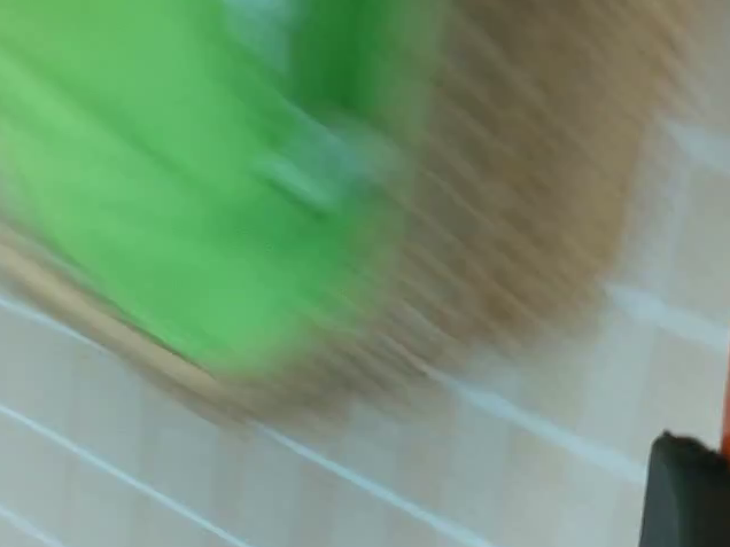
1. For this image, determine the depth of the spot at column 488, row 507. (in m)
0.361 m
2. For this image, determine the depth of the spot at column 623, row 280. (in m)
0.312 m
3. For this image, determine the depth of the spot at column 197, row 428. (in m)
0.443 m
4. For this image, determine the depth of the spot at column 548, row 452. (in m)
0.344 m
5. For this image, determine the depth of the spot at column 280, row 503. (in m)
0.419 m
